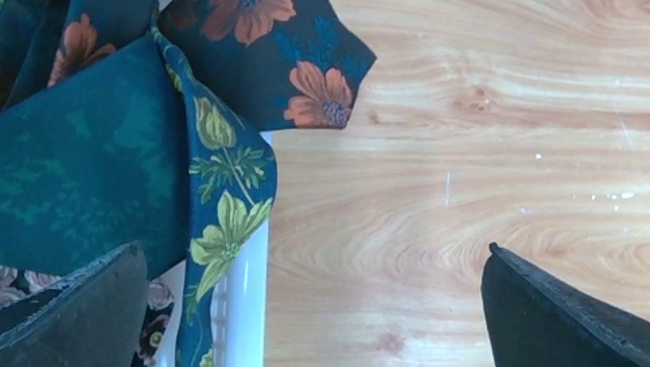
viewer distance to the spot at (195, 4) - 256 mm.
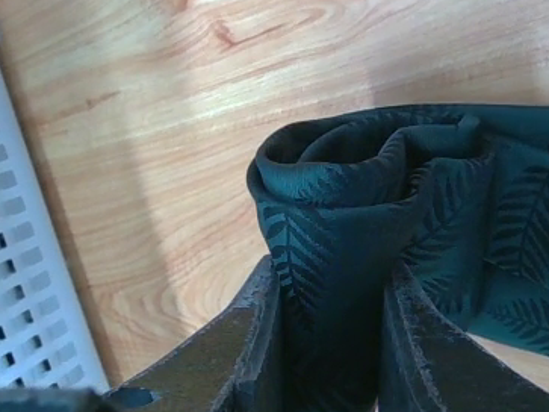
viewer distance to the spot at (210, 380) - 83 mm.
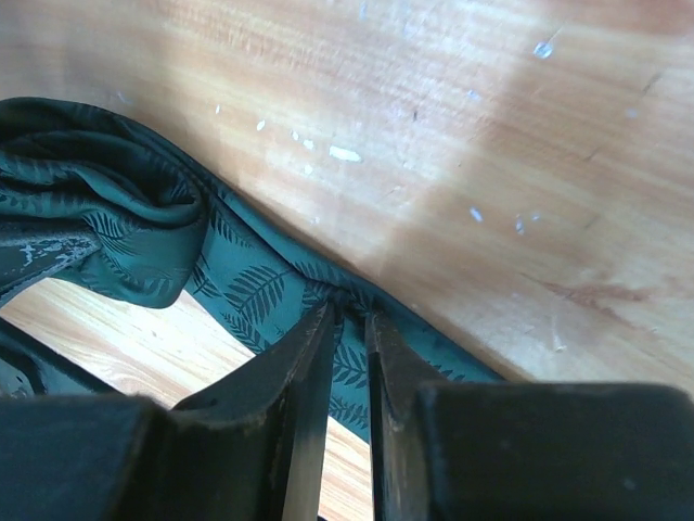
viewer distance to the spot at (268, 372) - 92 mm.
